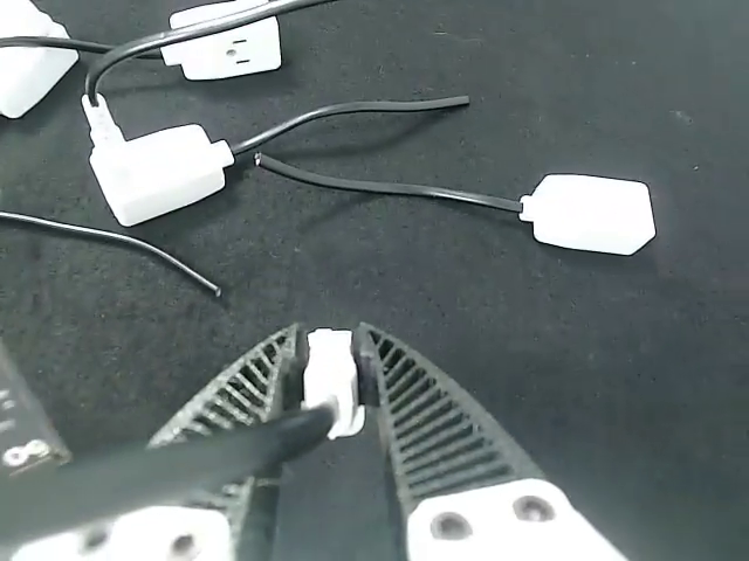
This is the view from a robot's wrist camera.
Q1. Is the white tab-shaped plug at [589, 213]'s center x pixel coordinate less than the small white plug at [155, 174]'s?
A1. No

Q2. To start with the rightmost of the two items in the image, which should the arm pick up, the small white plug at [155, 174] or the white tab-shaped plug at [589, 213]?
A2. The white tab-shaped plug

